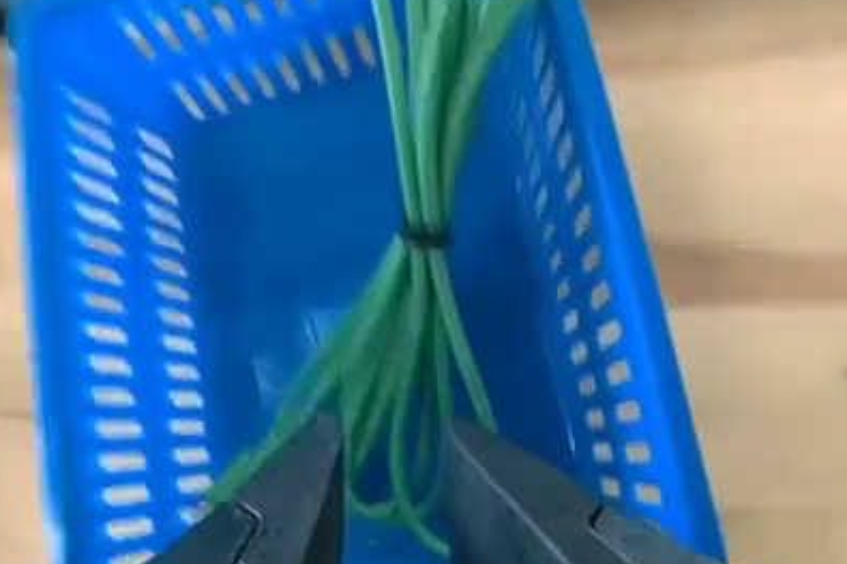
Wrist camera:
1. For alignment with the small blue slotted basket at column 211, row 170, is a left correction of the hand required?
yes
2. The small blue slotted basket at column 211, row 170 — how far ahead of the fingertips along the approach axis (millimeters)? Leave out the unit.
105
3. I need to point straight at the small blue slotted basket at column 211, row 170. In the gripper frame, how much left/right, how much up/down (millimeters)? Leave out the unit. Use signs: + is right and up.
[-42, 30]
